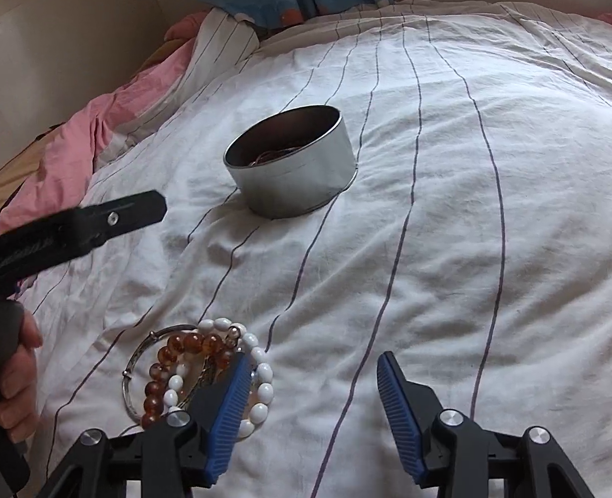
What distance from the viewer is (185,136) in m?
0.40

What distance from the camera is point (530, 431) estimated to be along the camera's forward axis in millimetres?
56

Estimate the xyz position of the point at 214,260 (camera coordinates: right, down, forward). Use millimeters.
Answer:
(-62, 7, 201)

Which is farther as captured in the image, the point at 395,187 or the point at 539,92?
the point at 539,92

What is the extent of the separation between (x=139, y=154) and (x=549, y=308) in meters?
0.57

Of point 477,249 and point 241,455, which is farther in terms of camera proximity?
point 477,249

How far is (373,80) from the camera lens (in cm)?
38.1

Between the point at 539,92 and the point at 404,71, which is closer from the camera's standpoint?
the point at 539,92

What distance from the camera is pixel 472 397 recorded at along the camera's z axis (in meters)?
0.10

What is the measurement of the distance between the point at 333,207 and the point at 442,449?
16.1cm

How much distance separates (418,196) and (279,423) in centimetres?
14.5

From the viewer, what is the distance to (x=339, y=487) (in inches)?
3.59

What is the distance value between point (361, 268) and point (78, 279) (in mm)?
287

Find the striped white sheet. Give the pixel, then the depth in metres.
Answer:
[461, 229], 0.148 metres

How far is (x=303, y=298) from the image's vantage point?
0.16 m

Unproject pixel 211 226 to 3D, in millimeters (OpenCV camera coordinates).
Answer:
(-67, -17, 212)

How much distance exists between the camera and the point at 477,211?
0.15 metres

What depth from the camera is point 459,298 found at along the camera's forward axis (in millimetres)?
128
